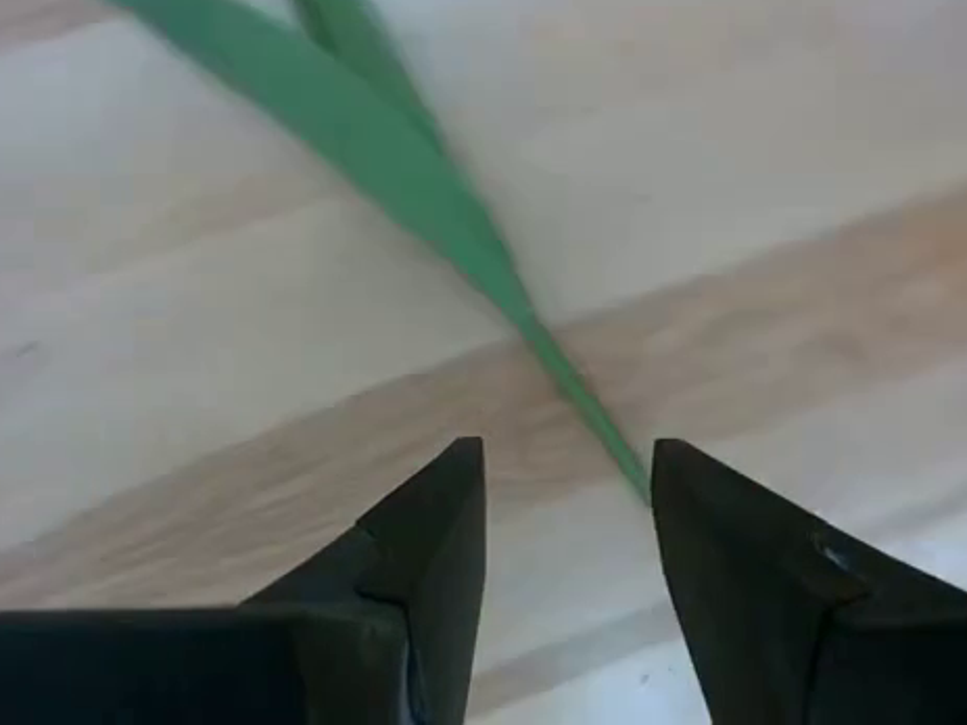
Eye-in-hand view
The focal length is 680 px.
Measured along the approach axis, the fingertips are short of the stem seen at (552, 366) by 6.1 cm.
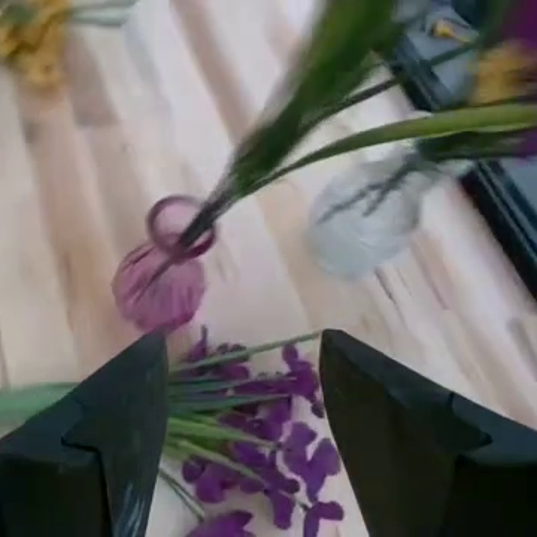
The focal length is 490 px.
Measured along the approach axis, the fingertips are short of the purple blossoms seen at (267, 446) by 15.9 cm.
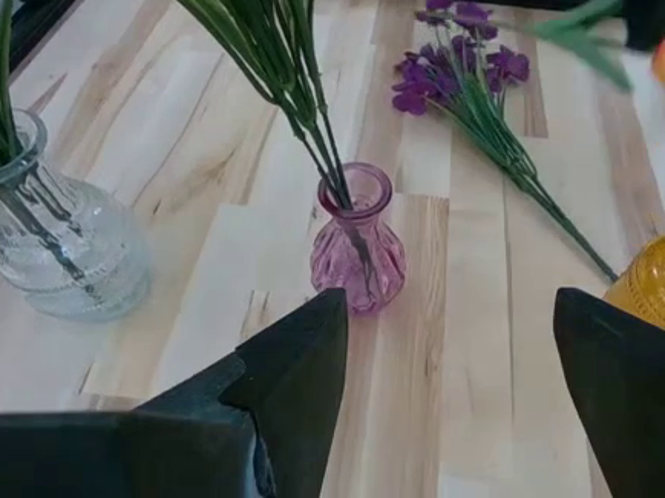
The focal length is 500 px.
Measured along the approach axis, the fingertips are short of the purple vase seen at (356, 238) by 15.5 cm.
